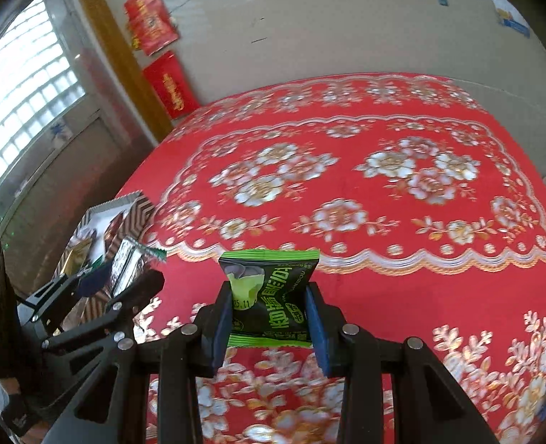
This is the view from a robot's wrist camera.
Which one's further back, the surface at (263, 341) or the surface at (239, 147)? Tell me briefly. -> The surface at (239, 147) is deeper.
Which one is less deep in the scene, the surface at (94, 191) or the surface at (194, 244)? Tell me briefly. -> The surface at (194, 244) is nearer.
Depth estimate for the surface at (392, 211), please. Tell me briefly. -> That's 19.1 centimeters.
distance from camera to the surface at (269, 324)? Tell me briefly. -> 10.0 centimeters from the camera.
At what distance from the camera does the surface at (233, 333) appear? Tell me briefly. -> 10.4 centimeters.
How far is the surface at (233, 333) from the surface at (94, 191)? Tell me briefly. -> I'd say 72.4 centimeters.
